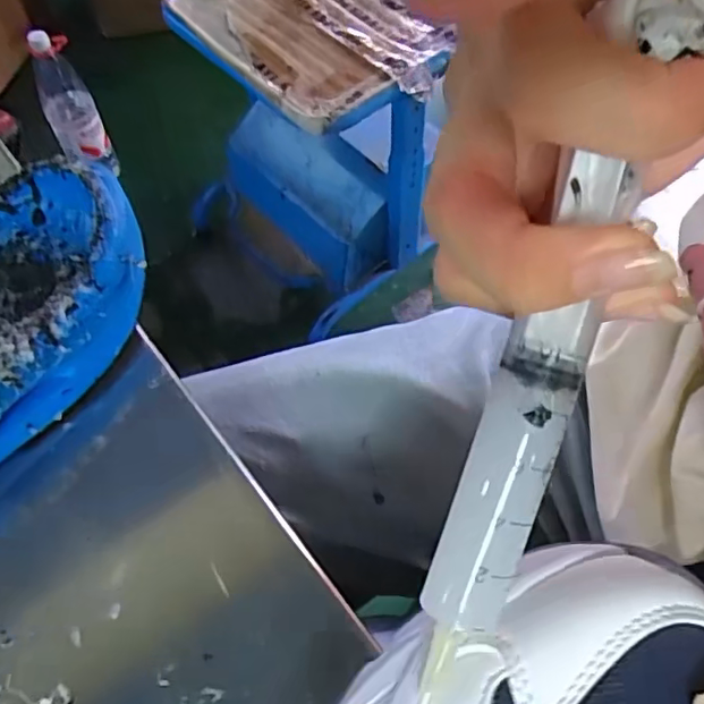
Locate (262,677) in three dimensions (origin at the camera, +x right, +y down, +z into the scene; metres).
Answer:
(-0.031, 0.111, 0.222)

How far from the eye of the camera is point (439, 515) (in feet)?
1.17

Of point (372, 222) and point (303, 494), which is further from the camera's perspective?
point (372, 222)

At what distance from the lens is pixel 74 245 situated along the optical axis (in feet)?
0.93

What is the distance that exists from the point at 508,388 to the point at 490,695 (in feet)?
0.22

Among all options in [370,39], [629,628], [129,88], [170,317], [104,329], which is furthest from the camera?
[129,88]

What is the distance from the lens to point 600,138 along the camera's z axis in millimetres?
118

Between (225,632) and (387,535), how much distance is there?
14.0 centimetres

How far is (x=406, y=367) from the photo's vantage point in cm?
36.1

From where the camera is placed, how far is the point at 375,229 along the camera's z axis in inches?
40.27

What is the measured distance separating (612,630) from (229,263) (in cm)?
115.4

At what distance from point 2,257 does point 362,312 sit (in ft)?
3.39

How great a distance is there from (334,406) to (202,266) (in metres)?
0.93

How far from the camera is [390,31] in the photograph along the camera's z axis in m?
0.86

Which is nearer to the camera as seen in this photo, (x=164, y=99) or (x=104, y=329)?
(x=104, y=329)

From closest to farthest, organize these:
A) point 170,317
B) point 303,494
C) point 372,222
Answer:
point 303,494 → point 372,222 → point 170,317

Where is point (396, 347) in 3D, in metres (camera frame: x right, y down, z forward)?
(0.025, -0.002, 0.379)

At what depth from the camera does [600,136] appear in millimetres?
118

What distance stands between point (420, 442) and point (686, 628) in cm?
21.1

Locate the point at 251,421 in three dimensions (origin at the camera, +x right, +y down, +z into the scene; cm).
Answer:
(-5.4, 3.7, 35.2)

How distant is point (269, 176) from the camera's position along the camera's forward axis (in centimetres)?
115.7

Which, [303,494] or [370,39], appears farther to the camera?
[370,39]

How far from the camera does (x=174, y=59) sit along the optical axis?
5.111 ft
